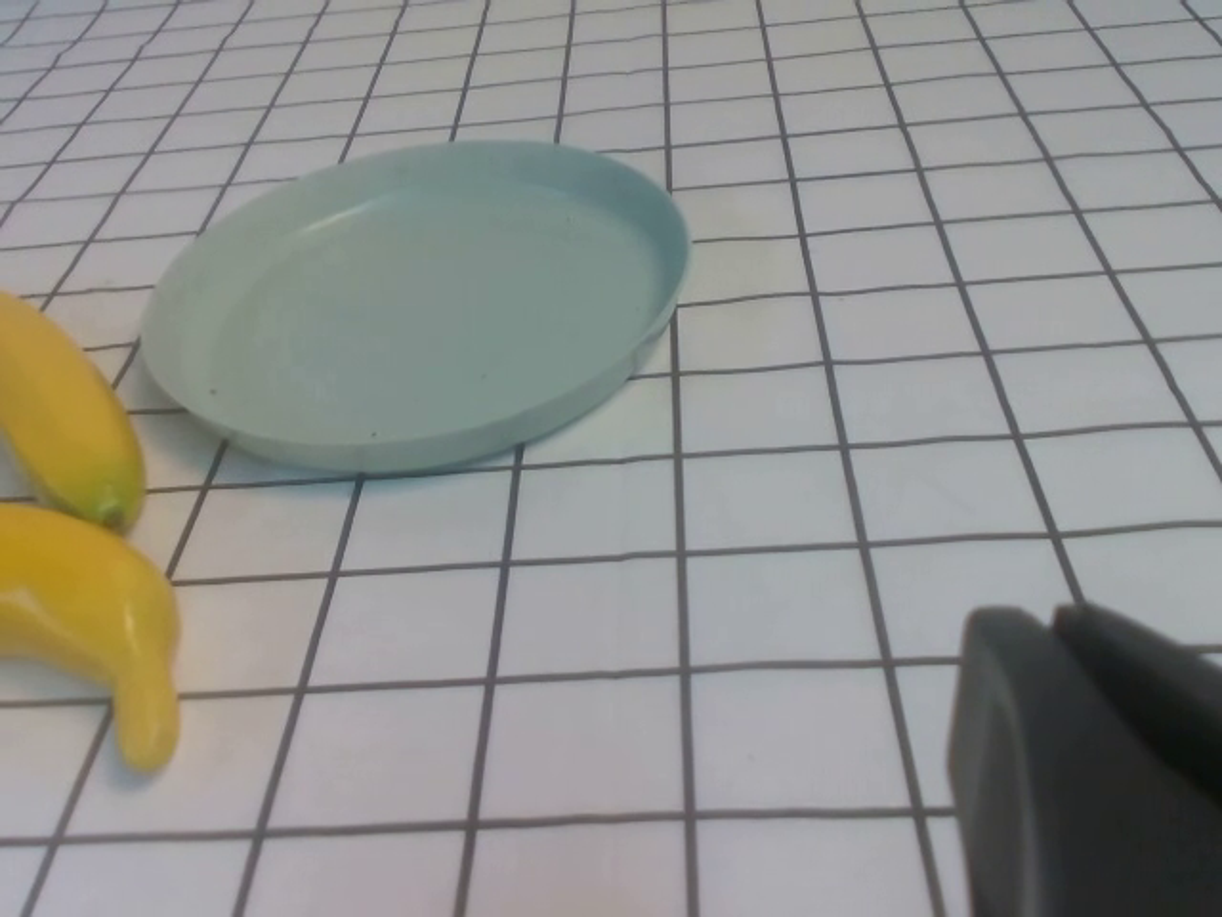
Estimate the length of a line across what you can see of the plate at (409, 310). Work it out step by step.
Physical size ≈ 17.7 cm
Opposite edges: (149, 371), (688, 247)
Apparent size = √((688 - 149)² + (371 - 247)²) = 553 px
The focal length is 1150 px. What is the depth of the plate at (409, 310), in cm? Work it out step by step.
Distance = focal length × physical size / apparent size = 1150 × 17.7 / 553 = 36.8 cm
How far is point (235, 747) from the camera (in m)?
0.274
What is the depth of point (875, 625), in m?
0.277
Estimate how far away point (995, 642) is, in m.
0.109
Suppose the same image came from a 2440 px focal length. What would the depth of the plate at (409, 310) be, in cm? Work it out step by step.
Distance = focal length × physical size / apparent size = 2440 × 17.7 / 553 = 78.1 cm
